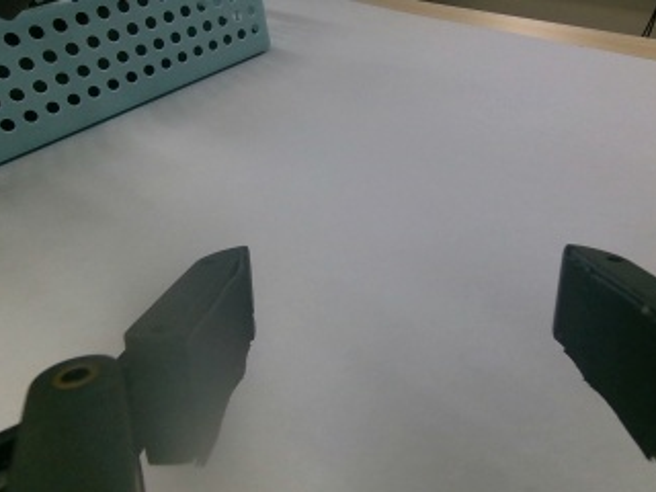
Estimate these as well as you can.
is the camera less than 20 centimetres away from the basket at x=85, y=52 No
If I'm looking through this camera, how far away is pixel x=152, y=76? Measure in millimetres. 362 millimetres
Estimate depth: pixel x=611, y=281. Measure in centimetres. 7.7 centimetres
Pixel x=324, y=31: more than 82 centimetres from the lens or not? No
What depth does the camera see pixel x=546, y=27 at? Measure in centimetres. 43.3 centimetres
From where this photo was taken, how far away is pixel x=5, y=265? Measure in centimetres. 24.6 centimetres
